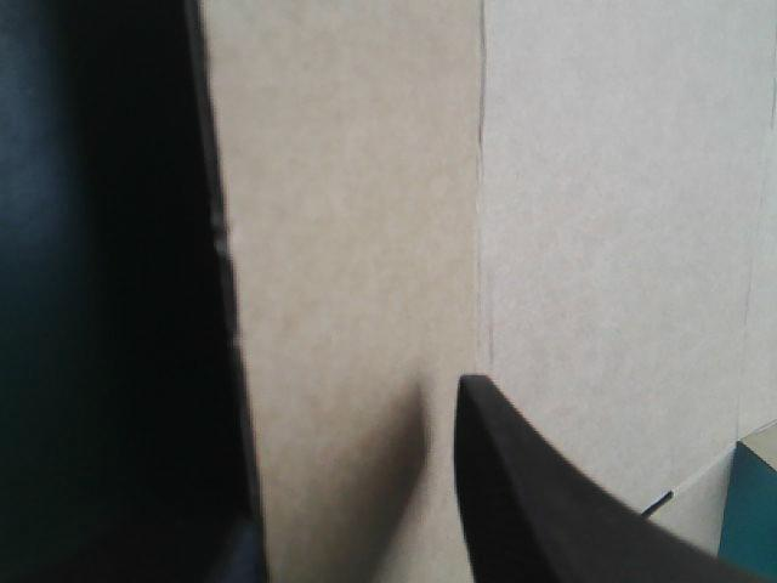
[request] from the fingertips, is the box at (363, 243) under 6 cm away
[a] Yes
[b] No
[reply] a
